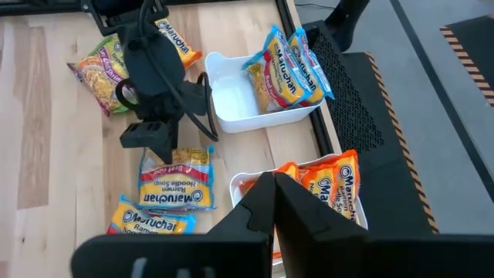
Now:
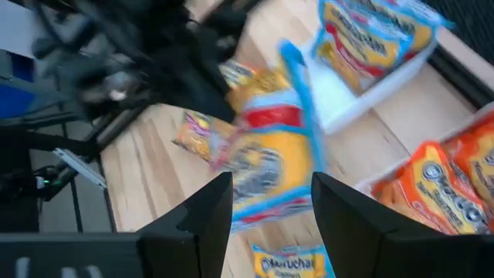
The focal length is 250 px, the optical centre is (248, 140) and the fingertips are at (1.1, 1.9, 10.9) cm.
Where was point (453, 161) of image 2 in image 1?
[300, 180]
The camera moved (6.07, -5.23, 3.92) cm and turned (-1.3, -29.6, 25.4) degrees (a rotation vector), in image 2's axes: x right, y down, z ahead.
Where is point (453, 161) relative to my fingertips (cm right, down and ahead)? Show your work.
Same point in image 1: (300, 180)
Lens distortion: small
With the camera's turn undone = (300, 180) rotated by (1.3, 29.6, -25.4) degrees = (480, 117)
Disparity in y = 117 − 161 = -44 px
Pixels from centre = 117 − 140 = -23 px
Depth = (focal length × move down − pixels from centre × move ahead) ÷ disparity = (250 × (-5.23) − (-23) × 3.92) ÷ (-44) = (-1307.5 − (-90.16)) ÷ (-44) = -1217.34 ÷ (-44) = 27.7 cm
Right of the camera ≈ 23.1 cm
Down from the camera ≈ 2.4 cm
Offset = (right, down, depth) − fingertips = (23.1, 2.4, 27.7) − (1.1, 1.9, 10.9) = (22.0, 0.5, 16.8) cm
Between the fingers? no
